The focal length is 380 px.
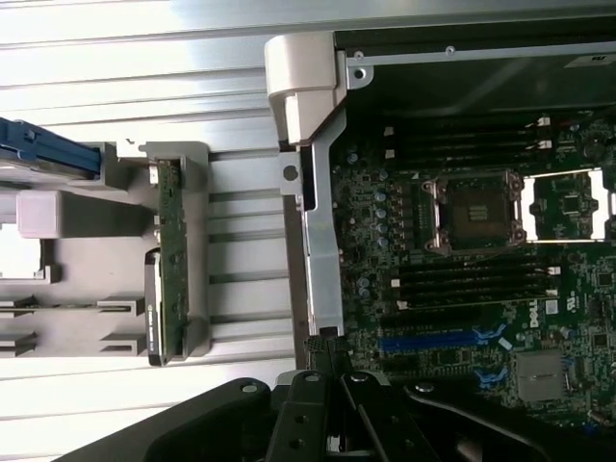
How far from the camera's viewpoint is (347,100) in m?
0.213

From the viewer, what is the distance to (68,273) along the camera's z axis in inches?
14.23

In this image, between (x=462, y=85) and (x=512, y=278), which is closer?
(x=462, y=85)

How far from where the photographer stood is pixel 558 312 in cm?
35.9

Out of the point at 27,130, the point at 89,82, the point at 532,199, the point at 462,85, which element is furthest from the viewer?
the point at 89,82

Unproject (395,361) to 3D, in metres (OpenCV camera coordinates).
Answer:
(0.083, 0.118, 0.356)

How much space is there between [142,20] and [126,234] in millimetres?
210

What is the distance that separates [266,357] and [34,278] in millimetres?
228

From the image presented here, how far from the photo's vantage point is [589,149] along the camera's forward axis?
351mm

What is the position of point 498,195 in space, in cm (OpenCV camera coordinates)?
(17.9, -3.7, 35.3)

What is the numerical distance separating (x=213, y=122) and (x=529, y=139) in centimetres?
29.9

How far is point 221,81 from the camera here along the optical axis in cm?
36.6

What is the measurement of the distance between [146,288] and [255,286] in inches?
4.29

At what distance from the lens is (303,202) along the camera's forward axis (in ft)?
0.714

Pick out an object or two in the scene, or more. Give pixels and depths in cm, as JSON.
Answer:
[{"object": "empty processor socket", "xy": [474, 211], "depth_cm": 35.3}, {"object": "motherboard", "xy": [462, 279], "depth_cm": 35.3}, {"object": "gpu", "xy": [170, 260], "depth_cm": 30.3}]

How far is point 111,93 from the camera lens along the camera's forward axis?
366 millimetres

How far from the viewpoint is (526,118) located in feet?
1.142
